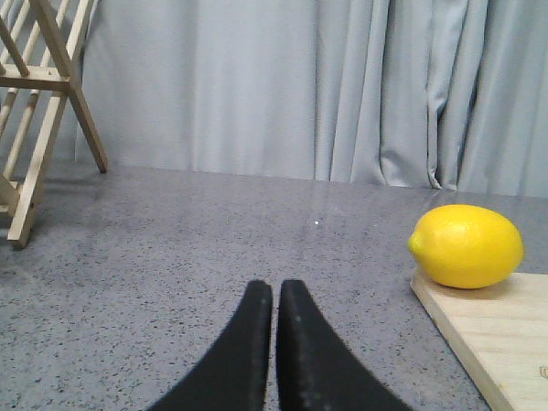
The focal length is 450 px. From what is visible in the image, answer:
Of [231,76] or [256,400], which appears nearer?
[256,400]

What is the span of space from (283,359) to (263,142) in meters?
0.62

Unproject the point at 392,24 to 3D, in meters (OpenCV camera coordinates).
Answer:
(0.175, -0.266, 0.653)

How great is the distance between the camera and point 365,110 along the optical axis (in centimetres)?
68.1

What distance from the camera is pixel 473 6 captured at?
63.2 centimetres

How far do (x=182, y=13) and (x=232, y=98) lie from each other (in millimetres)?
141

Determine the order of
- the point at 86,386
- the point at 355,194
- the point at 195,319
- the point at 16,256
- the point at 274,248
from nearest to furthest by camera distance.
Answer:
the point at 86,386 < the point at 195,319 < the point at 16,256 < the point at 274,248 < the point at 355,194

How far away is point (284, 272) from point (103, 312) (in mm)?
152

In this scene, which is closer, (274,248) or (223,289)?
(223,289)

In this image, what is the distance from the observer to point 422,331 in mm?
331

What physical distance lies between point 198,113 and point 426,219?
1.487 ft

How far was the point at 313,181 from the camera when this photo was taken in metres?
0.71

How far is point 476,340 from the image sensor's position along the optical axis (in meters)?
0.29

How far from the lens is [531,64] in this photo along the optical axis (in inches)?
27.25

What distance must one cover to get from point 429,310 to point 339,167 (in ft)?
1.31

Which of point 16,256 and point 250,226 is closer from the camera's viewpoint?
point 16,256

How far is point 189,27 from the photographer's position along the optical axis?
2.179ft

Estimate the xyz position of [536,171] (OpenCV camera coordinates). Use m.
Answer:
(0.437, -0.057, 0.753)

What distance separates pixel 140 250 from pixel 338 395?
1.240ft

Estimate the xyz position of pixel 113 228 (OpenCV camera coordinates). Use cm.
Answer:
(-16.5, 2.3, 47.0)

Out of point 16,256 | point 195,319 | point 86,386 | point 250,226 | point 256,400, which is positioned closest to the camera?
point 256,400

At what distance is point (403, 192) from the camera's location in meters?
0.70

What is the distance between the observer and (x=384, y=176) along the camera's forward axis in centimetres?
73.7
